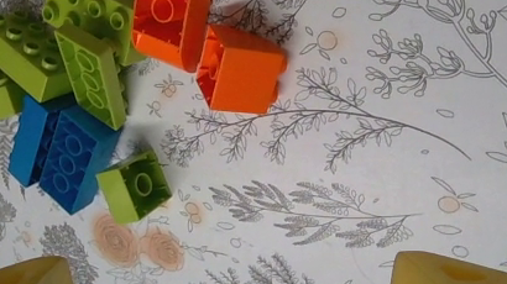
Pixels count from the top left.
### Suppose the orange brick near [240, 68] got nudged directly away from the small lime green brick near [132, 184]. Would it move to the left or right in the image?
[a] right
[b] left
[a] right

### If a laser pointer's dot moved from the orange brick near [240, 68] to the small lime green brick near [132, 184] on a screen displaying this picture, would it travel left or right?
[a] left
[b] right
[a] left

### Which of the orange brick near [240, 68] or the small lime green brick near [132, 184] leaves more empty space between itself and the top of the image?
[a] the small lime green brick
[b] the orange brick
[a] the small lime green brick

